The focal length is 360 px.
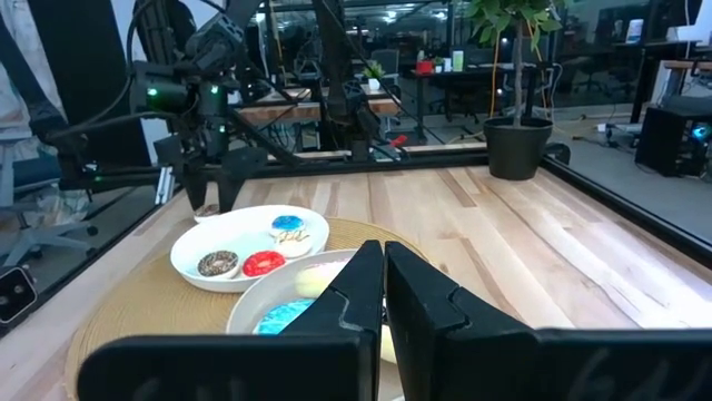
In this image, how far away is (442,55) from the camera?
139.87 inches

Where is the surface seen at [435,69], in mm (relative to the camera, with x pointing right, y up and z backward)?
(809, 1303, -3590)

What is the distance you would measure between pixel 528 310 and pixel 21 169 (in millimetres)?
2437

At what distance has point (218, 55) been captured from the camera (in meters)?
0.507

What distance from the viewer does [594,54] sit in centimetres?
390.1

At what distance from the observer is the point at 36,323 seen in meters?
0.358

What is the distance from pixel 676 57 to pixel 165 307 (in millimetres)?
5045

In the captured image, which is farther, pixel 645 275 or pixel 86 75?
pixel 86 75

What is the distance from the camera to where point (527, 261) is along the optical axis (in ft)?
1.371

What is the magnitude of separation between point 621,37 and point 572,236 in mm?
4595

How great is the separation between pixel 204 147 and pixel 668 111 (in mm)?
3767

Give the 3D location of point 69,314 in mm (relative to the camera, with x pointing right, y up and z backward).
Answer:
(-292, -117, -368)

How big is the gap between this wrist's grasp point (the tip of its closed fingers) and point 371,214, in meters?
0.455

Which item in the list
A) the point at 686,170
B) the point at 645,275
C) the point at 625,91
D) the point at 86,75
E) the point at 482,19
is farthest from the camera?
the point at 625,91

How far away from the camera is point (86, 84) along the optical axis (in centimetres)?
181.0

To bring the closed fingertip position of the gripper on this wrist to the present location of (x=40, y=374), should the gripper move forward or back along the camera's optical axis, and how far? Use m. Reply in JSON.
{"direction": "forward", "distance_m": 0.188}

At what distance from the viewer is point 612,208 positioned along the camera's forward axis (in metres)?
0.524

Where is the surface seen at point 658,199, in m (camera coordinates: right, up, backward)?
(2.209, 0.007, -2.602)

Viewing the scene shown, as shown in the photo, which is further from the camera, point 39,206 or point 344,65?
point 39,206

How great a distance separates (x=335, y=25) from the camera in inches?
25.25

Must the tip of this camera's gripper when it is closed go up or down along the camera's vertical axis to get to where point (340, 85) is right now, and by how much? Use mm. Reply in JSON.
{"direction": "up", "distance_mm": 236}

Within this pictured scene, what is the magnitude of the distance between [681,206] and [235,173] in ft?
10.281

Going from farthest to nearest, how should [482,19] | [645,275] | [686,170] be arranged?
1. [686,170]
2. [482,19]
3. [645,275]

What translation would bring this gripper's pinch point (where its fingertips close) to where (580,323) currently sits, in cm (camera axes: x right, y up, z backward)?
(19.1, -9.1, -21.1)

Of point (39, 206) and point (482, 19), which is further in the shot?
point (39, 206)

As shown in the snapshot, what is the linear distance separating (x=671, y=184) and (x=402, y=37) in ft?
8.533

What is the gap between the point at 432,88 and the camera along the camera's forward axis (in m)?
3.817
